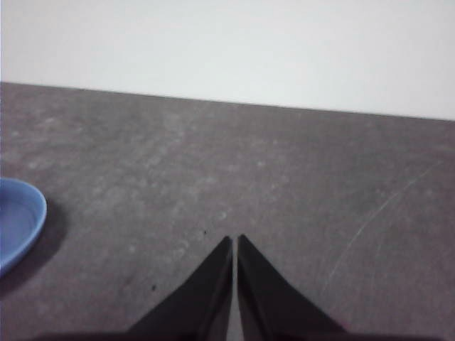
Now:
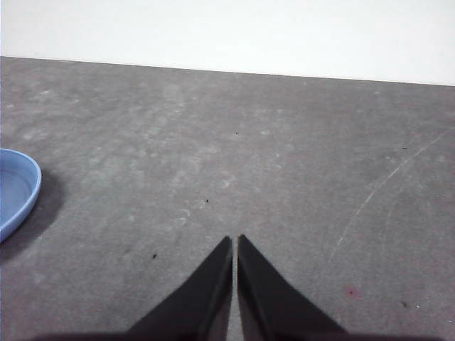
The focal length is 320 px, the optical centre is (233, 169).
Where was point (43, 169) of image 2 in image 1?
[48, 199]
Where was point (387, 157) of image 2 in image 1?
[377, 190]
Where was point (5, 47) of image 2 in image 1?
[11, 74]
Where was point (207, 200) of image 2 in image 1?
[205, 232]
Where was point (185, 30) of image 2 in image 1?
[186, 63]
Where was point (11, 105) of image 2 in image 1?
[16, 133]
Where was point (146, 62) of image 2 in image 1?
[148, 92]
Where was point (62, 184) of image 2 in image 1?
[65, 214]
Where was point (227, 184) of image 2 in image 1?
[224, 215]
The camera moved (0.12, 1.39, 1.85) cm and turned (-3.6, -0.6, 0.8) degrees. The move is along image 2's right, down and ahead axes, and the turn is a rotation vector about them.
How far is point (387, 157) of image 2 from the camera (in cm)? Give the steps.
In image 1: (377, 190)
Lens distortion: small
Corrected for the turn = (377, 190) rotated by (3.6, 0.6, -0.8) degrees = (381, 168)
Shift in y = 168 − 157 = 11 px
Pixels from centre = 168 − 169 = -1 px
Depth = (focal length × move down − pixels from centre × move ahead) / shift = (320 × 1.39 − (-1) × 1.85) / 11 = (444.8 − (-1.85)) / 11 = 446.65 / 11 = 40.6 cm
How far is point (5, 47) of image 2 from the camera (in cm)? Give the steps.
In image 1: (11, 74)
Lens distortion: small
Corrected for the turn = (11, 74) rotated by (3.6, 0.6, -0.8) degrees = (10, 56)
Shift in y = 56 − 47 = 9 px, too small to triangulate
Estimated depth ≈ 74.0 cm
